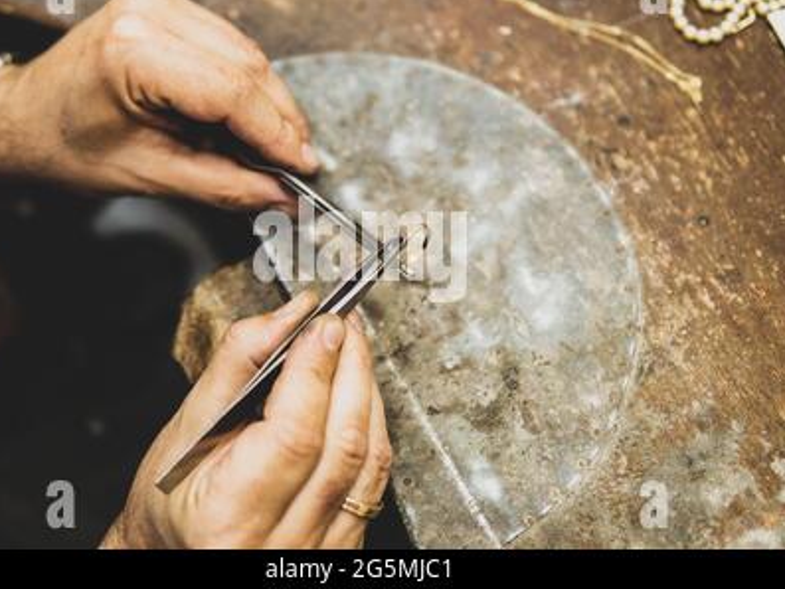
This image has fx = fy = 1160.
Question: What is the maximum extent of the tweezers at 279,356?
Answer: 5.6 in

